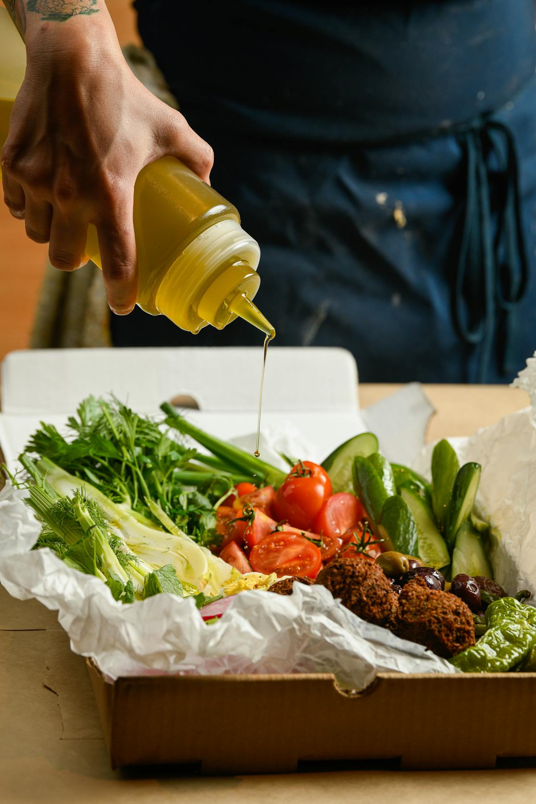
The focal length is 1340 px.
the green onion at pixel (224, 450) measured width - 12 mm.
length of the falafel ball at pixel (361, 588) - 45 mm.
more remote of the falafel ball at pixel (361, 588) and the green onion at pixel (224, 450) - The green onion.
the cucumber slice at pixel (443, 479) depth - 939 mm.
